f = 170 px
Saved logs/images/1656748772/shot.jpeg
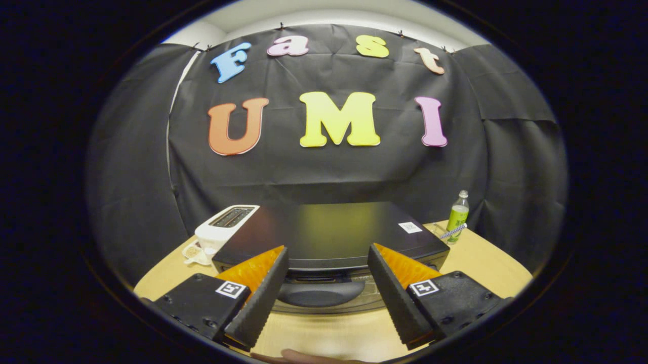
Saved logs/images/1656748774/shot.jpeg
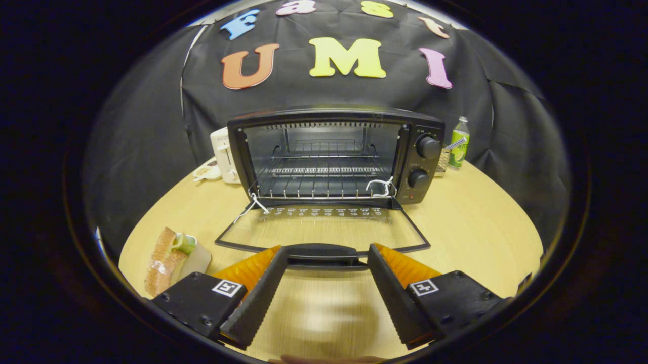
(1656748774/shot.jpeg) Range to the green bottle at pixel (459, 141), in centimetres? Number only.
31.8
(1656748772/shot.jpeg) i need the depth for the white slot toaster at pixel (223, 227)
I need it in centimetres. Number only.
30.4
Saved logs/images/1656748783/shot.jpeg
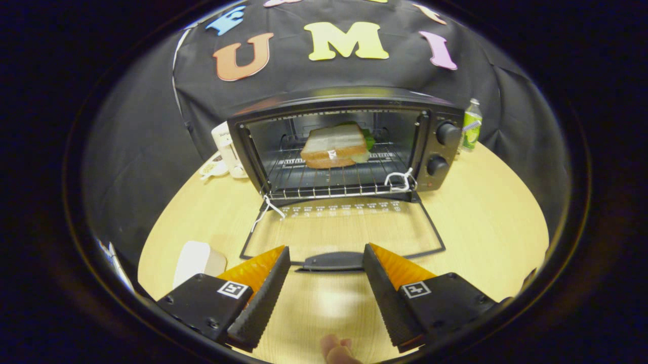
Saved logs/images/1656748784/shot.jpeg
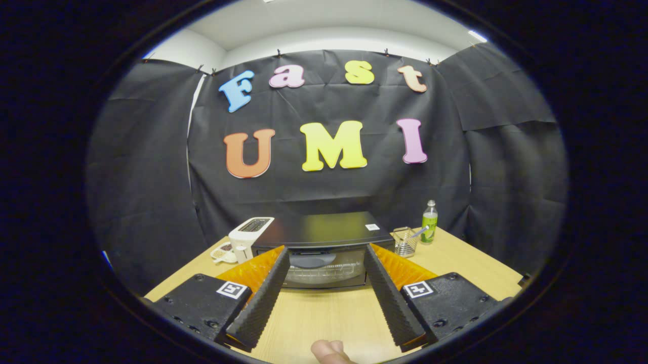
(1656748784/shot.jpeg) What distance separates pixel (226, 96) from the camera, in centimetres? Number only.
81.2
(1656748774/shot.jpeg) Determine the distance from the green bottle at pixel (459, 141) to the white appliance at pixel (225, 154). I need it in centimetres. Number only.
59.2
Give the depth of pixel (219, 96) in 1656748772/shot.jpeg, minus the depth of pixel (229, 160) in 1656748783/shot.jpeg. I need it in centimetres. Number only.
24.1
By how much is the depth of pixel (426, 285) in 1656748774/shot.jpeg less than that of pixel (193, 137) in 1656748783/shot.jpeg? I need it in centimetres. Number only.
56.8
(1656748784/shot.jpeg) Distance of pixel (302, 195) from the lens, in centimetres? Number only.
86.2
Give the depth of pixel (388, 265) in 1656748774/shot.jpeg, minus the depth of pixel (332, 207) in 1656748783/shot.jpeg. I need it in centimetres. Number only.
-19.1
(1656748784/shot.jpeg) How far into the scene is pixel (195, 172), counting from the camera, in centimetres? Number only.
78.2
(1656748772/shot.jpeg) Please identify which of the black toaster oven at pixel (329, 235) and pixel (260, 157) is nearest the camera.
black toaster oven at pixel (329, 235)
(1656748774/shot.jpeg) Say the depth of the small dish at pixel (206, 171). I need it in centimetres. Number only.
44.0
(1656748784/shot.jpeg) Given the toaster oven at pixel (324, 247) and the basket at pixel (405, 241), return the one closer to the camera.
toaster oven
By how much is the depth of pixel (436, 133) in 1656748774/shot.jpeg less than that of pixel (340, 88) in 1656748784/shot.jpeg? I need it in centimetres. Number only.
66.5
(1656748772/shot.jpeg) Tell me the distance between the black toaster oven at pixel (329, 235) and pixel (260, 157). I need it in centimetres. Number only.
55.2
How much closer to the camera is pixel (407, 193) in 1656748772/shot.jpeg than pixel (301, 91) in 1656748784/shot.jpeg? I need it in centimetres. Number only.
13.9
